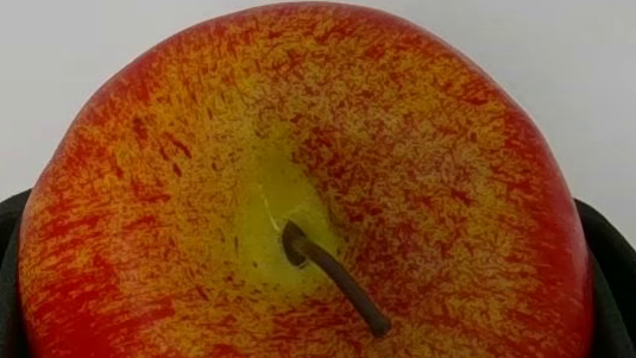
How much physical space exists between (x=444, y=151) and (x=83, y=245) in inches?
1.83

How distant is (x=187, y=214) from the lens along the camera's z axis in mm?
92

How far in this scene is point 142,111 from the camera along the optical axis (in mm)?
99

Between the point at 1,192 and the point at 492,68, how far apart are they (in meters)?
0.174

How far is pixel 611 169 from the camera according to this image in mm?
265

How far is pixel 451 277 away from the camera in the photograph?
0.301 ft

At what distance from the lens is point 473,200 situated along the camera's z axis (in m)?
0.097

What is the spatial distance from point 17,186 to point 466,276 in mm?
199

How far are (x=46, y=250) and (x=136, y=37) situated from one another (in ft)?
0.649

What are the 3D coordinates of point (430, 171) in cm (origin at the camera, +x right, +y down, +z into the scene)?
(1.4, -0.1, 9.8)

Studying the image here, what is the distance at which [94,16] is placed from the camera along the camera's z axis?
283mm

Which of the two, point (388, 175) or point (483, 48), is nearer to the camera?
point (388, 175)

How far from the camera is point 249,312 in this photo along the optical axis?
87 mm

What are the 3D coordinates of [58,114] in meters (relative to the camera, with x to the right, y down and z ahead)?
(-0.092, -0.023, 0.264)

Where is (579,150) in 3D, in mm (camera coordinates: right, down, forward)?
(84, -9, 267)

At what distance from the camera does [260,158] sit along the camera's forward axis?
9.7 cm

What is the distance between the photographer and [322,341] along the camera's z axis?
0.281ft

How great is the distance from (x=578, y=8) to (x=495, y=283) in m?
0.224

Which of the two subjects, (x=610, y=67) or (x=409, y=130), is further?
(x=610, y=67)

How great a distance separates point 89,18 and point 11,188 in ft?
0.237
